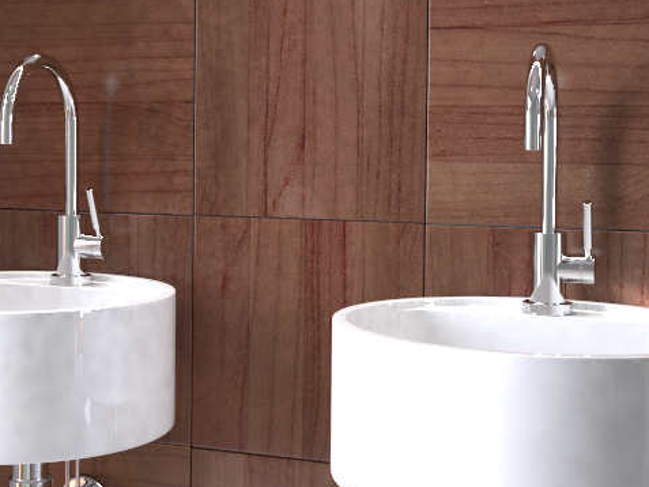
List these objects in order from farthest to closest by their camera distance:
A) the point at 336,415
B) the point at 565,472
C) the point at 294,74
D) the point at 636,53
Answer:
the point at 294,74 > the point at 636,53 > the point at 336,415 > the point at 565,472

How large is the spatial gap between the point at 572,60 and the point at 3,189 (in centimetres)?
81

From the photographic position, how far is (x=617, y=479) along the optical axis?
112 centimetres

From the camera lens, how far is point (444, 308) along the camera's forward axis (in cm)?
148

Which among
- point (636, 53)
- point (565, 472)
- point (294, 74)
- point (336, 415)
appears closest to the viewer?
point (565, 472)

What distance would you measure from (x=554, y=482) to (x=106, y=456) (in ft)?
2.54

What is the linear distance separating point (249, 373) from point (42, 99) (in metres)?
0.48

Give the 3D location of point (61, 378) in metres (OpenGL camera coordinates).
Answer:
(-0.29, -0.15, -1.31)

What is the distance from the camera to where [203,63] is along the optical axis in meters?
1.61

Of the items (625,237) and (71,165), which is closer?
(625,237)

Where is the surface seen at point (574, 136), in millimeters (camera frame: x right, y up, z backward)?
(299, 129, -1486)

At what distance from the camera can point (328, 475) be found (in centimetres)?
161

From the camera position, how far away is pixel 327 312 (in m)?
1.59

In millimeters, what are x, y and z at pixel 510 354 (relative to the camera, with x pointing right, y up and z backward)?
(165, -98, -1113)

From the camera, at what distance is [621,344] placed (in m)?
1.41

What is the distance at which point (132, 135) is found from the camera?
165 centimetres

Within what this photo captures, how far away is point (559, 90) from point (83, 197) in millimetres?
661

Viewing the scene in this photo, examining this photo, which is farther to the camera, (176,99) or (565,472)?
(176,99)

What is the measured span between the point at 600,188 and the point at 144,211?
600 millimetres

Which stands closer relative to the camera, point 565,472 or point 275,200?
point 565,472

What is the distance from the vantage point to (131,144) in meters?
1.65

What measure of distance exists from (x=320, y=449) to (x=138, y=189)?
427 mm

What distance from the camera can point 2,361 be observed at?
129cm
